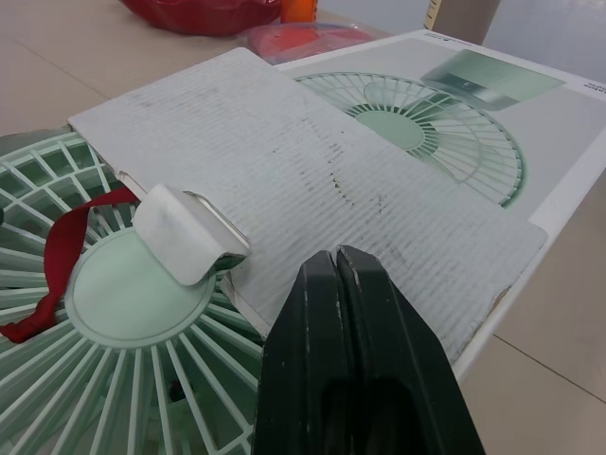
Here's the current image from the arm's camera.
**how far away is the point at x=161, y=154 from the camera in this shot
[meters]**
0.126 meters.

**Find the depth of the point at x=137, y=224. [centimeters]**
10.6 centimeters.

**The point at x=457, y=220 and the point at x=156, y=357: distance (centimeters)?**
9.7 centimeters.

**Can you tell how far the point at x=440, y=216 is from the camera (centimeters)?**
11.8 centimeters.

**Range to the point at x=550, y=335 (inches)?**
7.5 inches.

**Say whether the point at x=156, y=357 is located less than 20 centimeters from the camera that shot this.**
Yep.

